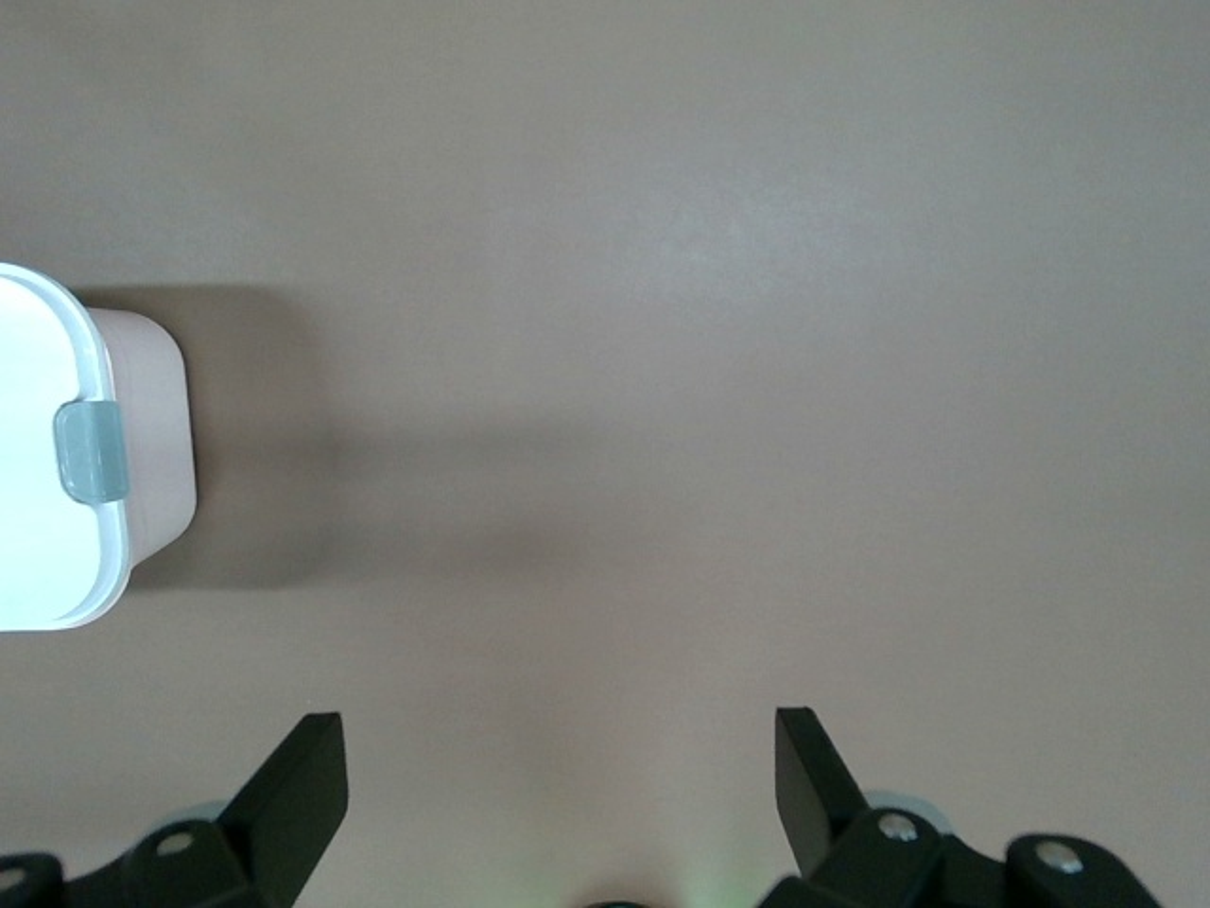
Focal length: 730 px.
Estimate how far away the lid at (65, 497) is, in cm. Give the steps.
True span ≈ 22.3 cm
Edge pixels: (65, 290), (65, 627)
Apparent span = 627 − 290 = 337 px
Depth = focal length × true span ÷ apparent span = 730 × 22.3 ÷ 337 = 48.3 cm
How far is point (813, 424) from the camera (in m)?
0.602
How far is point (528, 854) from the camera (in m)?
0.678
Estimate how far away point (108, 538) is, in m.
0.474
